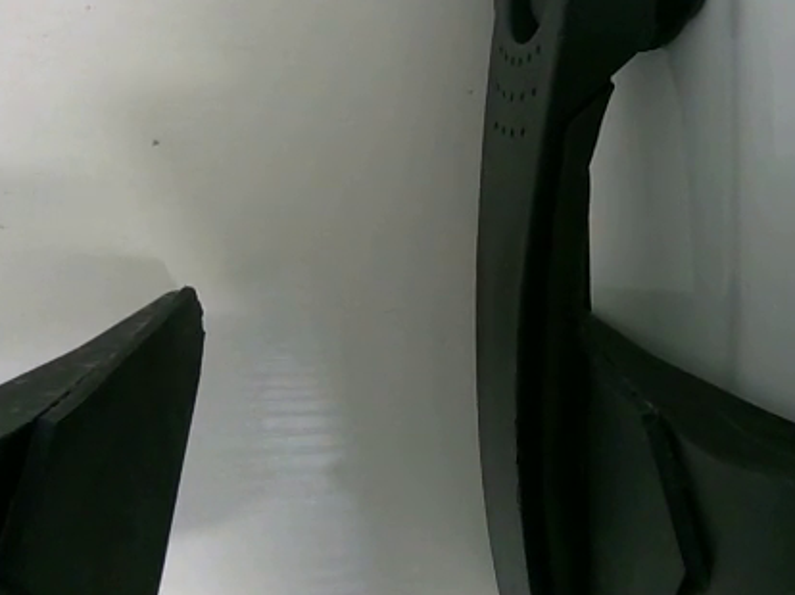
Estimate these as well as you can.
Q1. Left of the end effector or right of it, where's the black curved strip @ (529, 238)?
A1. Right.

